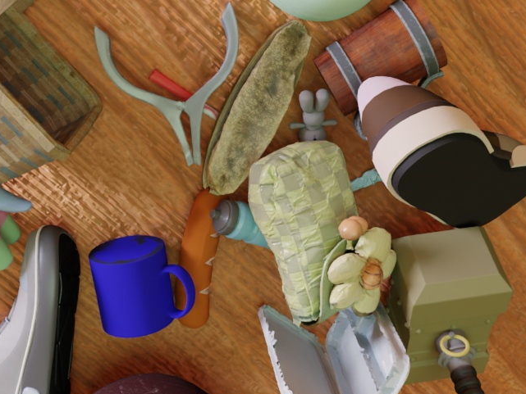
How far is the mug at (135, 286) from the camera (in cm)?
79.2
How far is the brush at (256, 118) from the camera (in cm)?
76.0
